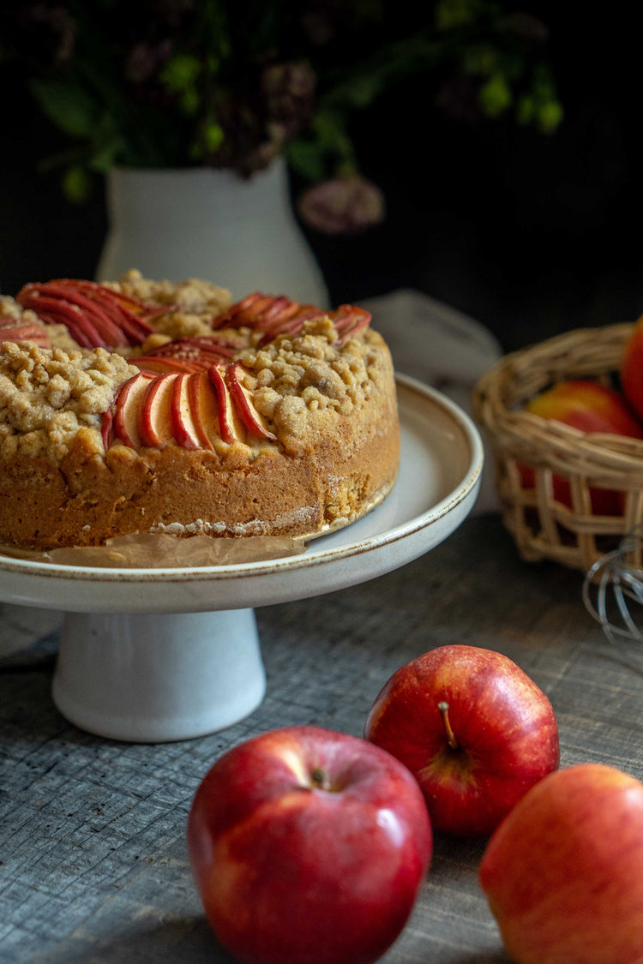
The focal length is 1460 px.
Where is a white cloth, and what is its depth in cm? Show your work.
Position in the image: (439, 354)
Opposite edges: (402, 290), (496, 508)
Apparent size = sqrt((496 - 402)**2 + (508 - 290)**2) = 237 px
Actual size ~ 15.5 cm
Depth = focal length * actual size / apparent size = 1460 * 15.5 / 237 = 95.5 cm
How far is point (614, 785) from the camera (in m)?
0.53
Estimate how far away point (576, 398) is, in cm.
78.2
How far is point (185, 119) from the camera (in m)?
0.83
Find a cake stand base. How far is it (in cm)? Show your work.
Position in the image: (158, 673)
Opposite edges: (54, 679), (262, 667)
Apparent size = sqrt((262 - 54)**2 + (679 - 667)**2) = 208 px
Actual size ~ 9.5 cm
Depth = focal length * actual size / apparent size = 1460 * 9.5 / 208 = 66.7 cm
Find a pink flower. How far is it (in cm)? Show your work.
Position in the image: (342, 206)
Opposite edges: (298, 208), (384, 202)
Apparent size = sqrt((384 - 298)**2 + (208 - 202)**2) = 86 px
Actual size ~ 5.2 cm
Depth = focal length * actual size / apparent size = 1460 * 5.2 / 86 = 88.3 cm
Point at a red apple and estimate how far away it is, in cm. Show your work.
Position in the image: (466, 734)
Opposite edges: (411, 661), (519, 799)
Apparent size = sqrt((519 - 411)**2 + (799 - 661)**2) = 175 px
Actual size ~ 7.0 cm
Depth = focal length * actual size / apparent size = 1460 * 7.0 / 175 = 58.4 cm
